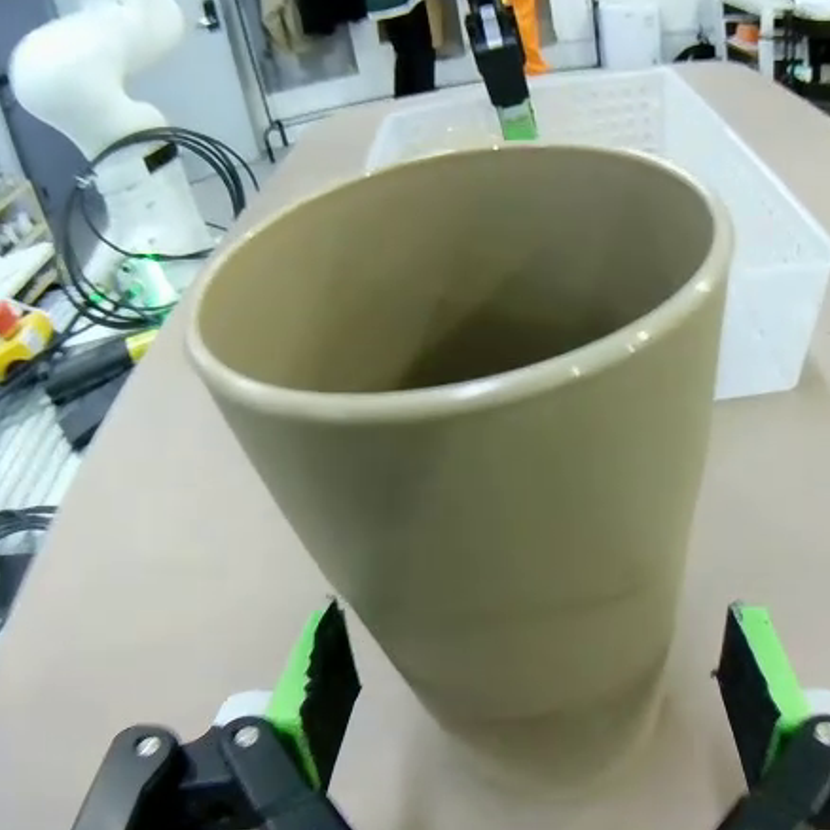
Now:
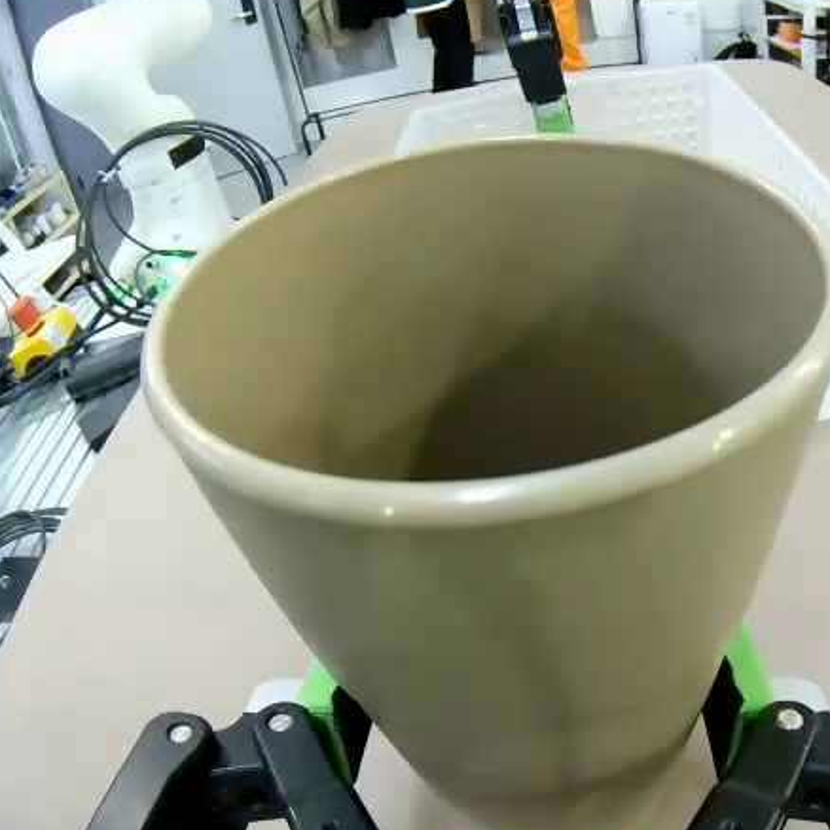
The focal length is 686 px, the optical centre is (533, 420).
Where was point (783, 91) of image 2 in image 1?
[737, 93]
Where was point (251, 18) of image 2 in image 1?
[214, 25]
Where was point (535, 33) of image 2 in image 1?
[500, 41]
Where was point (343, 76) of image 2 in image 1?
[306, 82]
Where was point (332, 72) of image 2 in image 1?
[295, 79]
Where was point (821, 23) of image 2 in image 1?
[779, 24]
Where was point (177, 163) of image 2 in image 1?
[151, 169]
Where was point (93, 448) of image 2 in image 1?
[75, 448]
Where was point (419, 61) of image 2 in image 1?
[381, 67]
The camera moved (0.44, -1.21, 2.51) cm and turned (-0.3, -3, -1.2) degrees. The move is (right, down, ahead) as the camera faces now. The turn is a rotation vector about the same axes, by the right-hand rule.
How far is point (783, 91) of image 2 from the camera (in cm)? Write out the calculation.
Match in image 1: (737, 93)
Lens distortion: too large to triangulate
Estimated depth ≈ 66.3 cm
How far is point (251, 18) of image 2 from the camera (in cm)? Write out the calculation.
Match in image 1: (214, 25)
Lens distortion: too large to triangulate
Estimated depth ≈ 321.4 cm
